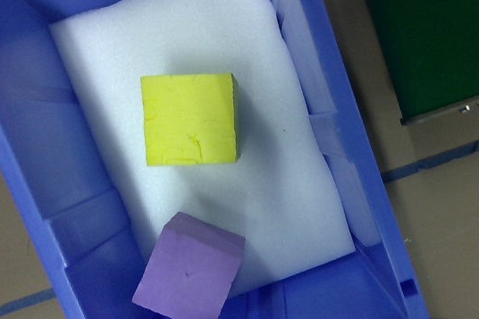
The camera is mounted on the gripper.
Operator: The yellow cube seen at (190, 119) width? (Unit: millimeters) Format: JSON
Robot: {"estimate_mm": 62}
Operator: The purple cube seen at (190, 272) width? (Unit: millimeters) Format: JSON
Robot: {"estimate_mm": 59}
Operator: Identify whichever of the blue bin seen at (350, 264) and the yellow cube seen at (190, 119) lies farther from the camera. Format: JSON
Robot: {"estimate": "blue bin"}
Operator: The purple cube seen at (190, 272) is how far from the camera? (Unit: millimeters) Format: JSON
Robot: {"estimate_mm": 285}
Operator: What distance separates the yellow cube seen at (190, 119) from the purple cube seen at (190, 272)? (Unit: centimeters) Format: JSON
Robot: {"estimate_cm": 10.4}
